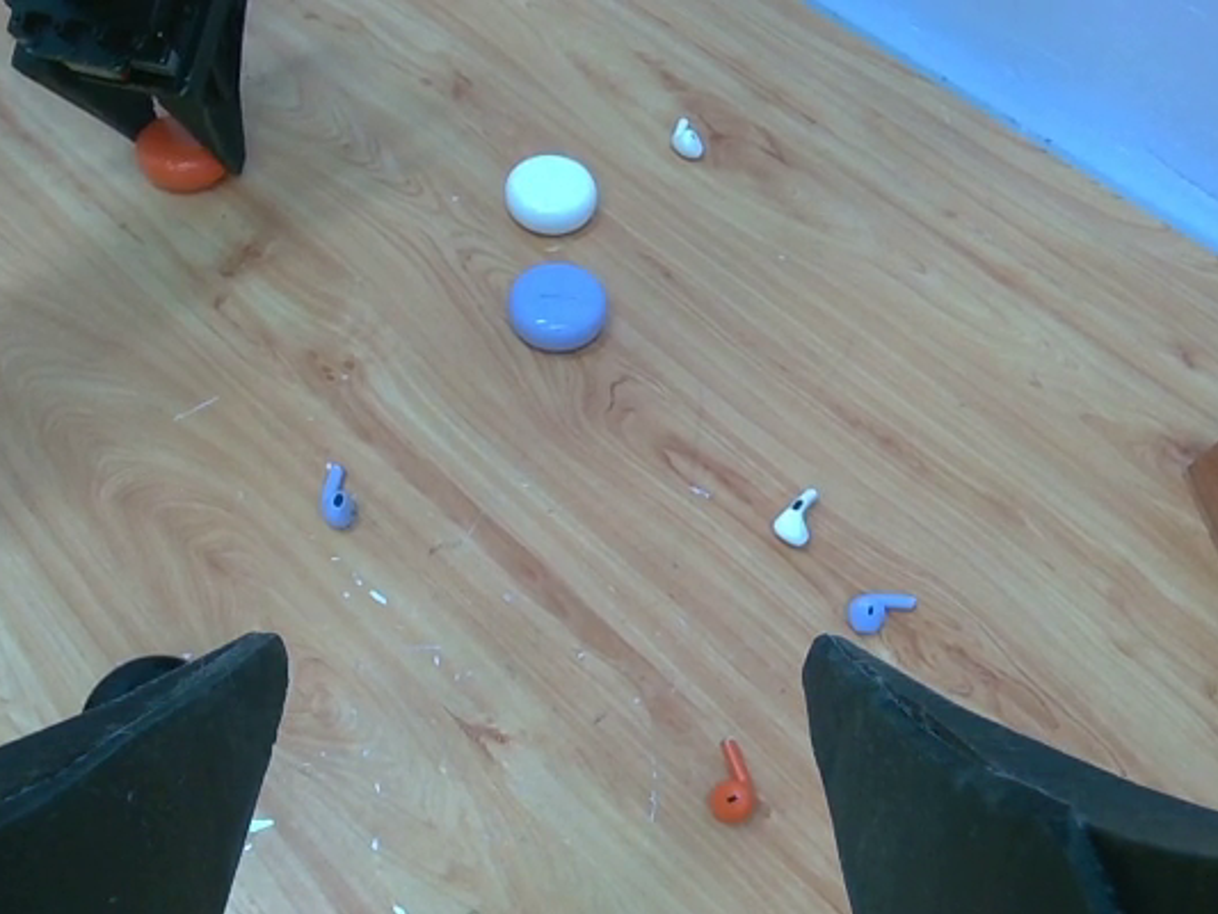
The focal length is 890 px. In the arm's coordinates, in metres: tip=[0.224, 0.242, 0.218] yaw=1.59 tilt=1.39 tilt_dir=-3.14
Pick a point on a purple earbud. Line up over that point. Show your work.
Purple earbud: pixel (337, 503)
Where the gripper would land: (515, 876)
Error right in the image ≈ -0.083 m
Error up in the image ≈ 0.151 m
Image right, in the arm's axes = (cos(yaw), sin(yaw)) = (cos(1.59), sin(1.59)) = (-0.019, 1.000)
Image up, in the arm's axes = (-sin(yaw), cos(yaw)) = (-1.000, -0.019)
Move = error right × image right + error up × image up = -0.083 × (-0.019, 1.000) + 0.151 × (-1.000, -0.019) = (-0.149, -0.086) m
Goal = tip + move = (0.224, 0.242) + (-0.149, -0.086) = (0.075, 0.156) m
Length of the move = √((-0.149)² + (-0.086)²) = 0.172 m
Lined up to begin with (within 0.02 m)? 0.172 ≥ 0.02, so no
